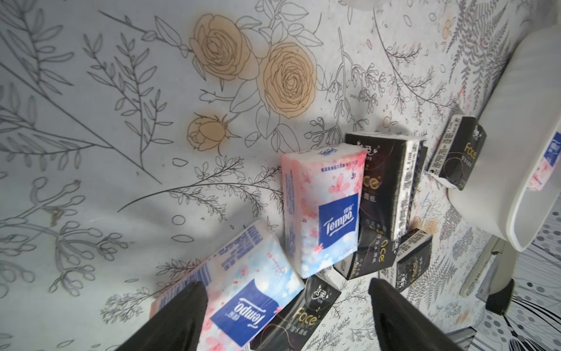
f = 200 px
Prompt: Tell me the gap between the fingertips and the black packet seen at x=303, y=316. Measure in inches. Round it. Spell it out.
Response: three inches

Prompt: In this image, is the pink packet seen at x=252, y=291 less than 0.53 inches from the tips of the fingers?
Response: no

